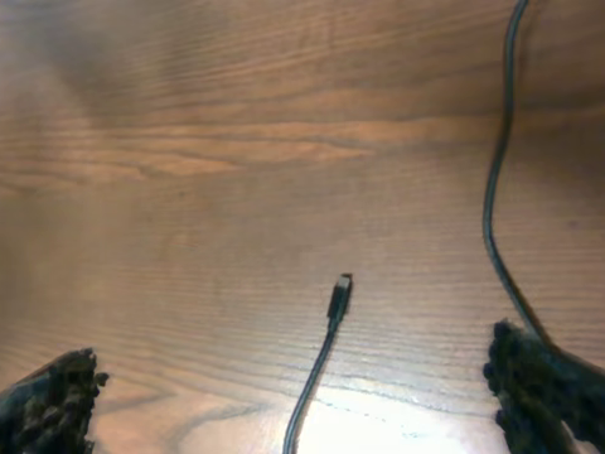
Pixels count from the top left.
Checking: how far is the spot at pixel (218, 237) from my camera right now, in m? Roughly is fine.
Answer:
0.32
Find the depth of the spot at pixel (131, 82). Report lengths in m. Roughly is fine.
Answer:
0.37
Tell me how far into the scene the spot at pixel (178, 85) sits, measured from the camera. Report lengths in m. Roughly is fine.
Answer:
0.35
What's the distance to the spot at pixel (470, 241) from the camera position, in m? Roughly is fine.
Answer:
0.26
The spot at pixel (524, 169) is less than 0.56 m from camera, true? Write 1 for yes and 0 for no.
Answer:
1
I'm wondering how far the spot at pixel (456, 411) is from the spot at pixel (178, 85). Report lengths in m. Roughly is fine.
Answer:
0.33
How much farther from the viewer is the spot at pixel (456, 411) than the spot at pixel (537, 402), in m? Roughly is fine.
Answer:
0.17
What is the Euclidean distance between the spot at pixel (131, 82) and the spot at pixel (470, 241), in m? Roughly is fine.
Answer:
0.32
